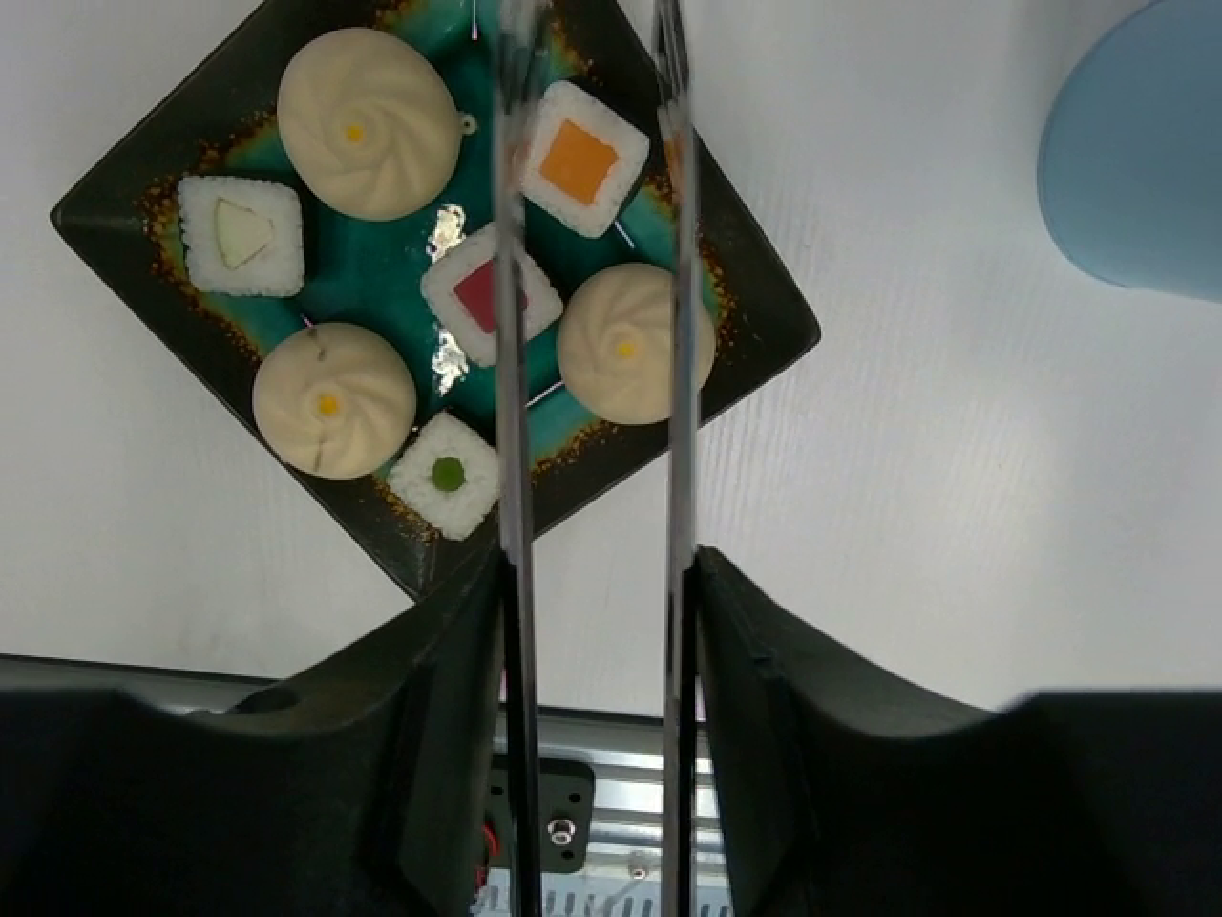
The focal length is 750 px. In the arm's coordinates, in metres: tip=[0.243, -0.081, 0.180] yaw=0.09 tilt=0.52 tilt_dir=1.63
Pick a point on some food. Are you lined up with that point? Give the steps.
Food: at (367, 96)
Going straight down, the gripper lands at: (601, 398)
Error right in the image ≈ -0.074 m
Error up in the image ≈ 0.099 m
Image right, in the arm's axes = (cos(yaw), sin(yaw)) = (cos(0.09), sin(0.09)) = (0.996, 0.090)
Image up, in the arm's axes = (-sin(yaw), cos(yaw)) = (-0.090, 0.996)
Move = error right × image right + error up × image up = -0.074 × (0.996, 0.090) + 0.099 × (-0.090, 0.996) = (-0.083, 0.092) m
Target = tip + move = (0.243, -0.081) + (-0.083, 0.092) = (0.160, 0.011) m
Length of the move = √((-0.083)² + 0.092²) = 0.124 m
Lined up (within 0.02 m)? 0.124 ≥ 0.02, so no
